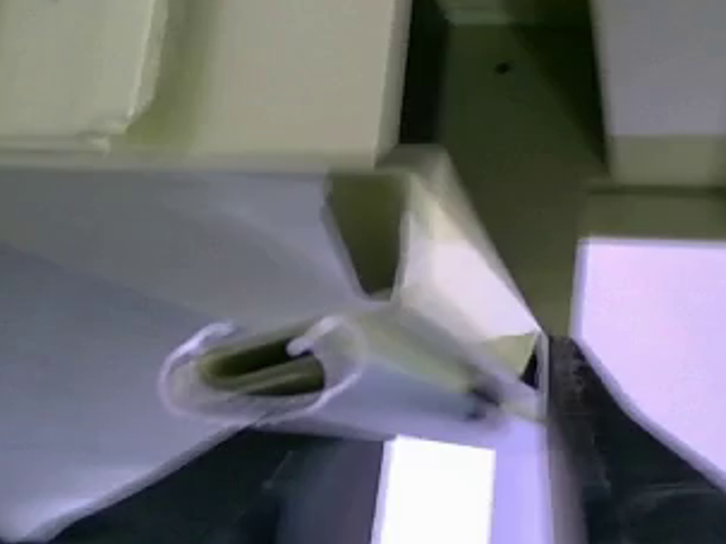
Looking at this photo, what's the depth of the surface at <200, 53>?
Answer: 0.081 metres
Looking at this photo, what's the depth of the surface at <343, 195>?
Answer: 0.081 metres
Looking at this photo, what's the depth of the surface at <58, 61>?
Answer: 0.084 metres
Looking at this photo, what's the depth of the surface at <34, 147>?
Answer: 0.083 metres
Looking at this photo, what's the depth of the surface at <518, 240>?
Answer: 0.304 metres
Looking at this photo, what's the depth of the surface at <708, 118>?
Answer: 0.216 metres
